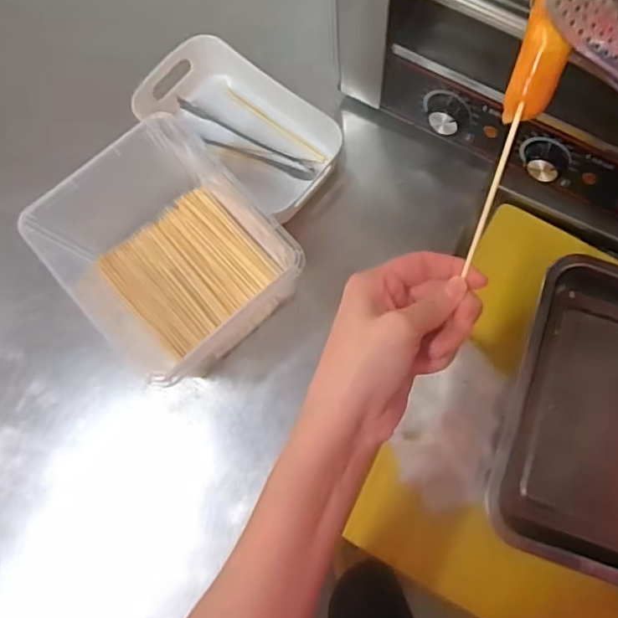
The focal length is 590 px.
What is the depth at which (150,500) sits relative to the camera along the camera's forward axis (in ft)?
1.97

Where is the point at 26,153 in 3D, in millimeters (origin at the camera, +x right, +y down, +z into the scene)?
(-317, -179, 694)

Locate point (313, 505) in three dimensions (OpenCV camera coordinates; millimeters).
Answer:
(4, 98, 307)

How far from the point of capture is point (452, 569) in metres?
0.56

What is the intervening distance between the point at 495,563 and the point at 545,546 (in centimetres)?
5.1

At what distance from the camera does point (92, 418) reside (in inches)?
23.78

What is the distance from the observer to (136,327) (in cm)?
59.3

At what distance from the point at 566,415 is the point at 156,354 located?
1.354ft

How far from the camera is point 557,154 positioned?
1.769ft

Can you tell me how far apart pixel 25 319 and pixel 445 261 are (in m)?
0.46

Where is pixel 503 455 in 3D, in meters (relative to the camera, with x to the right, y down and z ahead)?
(0.185, 0.137, 0.549)

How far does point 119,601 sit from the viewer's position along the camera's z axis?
581mm

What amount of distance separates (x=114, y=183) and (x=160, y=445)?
253 mm

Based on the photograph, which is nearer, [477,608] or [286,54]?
[477,608]

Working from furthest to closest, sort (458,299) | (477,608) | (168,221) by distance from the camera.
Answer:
(168,221), (477,608), (458,299)

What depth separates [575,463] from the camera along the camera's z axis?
57.2cm

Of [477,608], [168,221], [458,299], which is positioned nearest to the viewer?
[458,299]

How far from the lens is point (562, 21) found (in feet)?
0.90

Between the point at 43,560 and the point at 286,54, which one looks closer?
the point at 43,560

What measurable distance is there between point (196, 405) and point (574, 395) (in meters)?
0.38

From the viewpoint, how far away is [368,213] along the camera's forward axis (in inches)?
24.54

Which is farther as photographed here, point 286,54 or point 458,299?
point 286,54

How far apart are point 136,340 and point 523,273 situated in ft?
1.34
